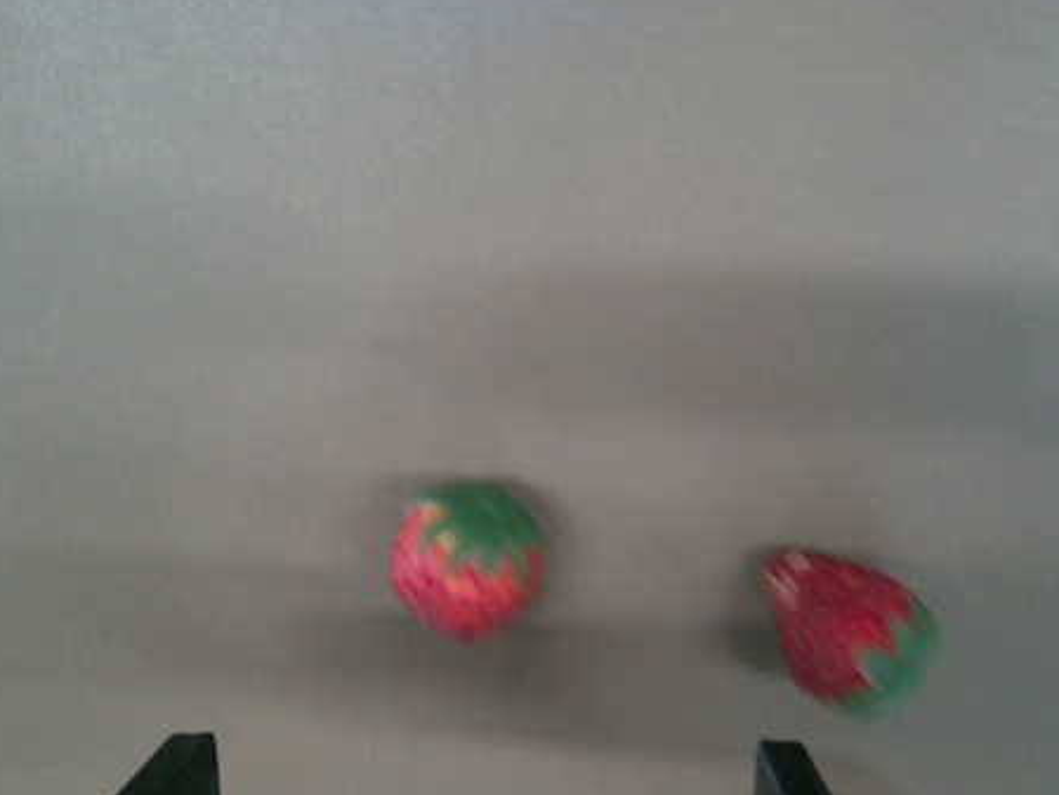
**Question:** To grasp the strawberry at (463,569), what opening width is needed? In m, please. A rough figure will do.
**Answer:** 0.03 meters

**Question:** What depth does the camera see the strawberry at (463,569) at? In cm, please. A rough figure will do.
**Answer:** 18 centimeters

